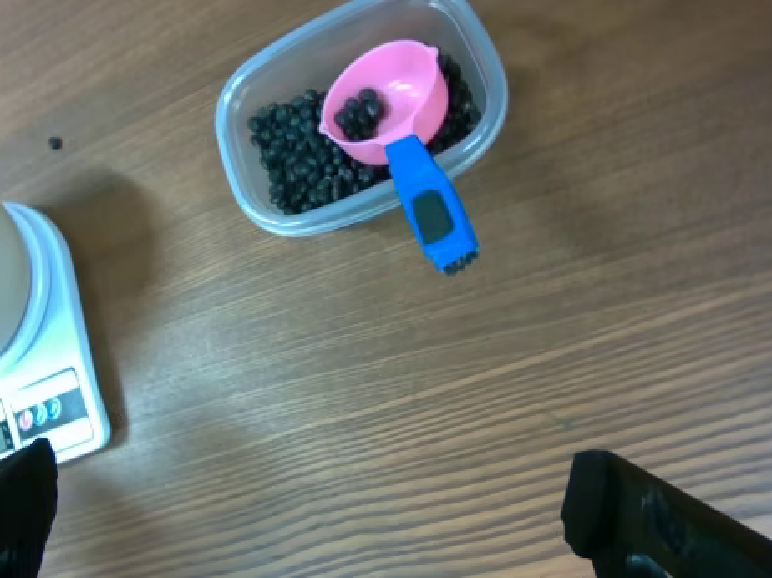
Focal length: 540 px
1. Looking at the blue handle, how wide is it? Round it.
1 inch
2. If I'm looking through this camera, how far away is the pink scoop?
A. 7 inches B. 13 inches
B
